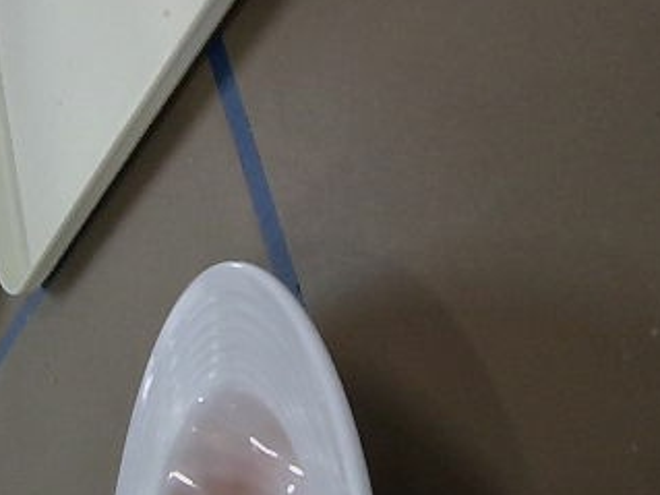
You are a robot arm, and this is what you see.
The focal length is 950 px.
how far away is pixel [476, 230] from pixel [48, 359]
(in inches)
approximately 11.0 inches
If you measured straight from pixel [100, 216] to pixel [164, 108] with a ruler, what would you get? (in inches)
approximately 2.7 inches
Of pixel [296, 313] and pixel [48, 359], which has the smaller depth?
pixel [296, 313]
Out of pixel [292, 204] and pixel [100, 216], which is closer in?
pixel [292, 204]
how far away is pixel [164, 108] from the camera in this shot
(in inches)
approximately 13.3 inches
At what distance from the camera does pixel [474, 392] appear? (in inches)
approximately 8.3 inches
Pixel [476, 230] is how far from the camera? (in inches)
approximately 8.3 inches
